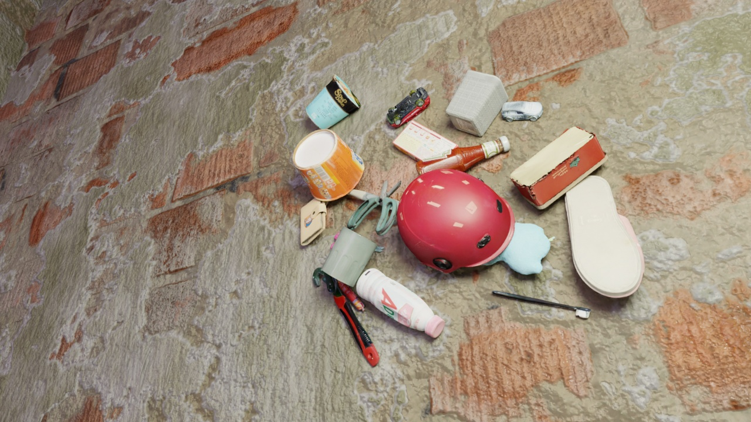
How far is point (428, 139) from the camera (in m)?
1.254
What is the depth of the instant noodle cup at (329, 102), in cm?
142.7
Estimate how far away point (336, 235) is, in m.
1.223
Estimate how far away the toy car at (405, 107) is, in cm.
133.4
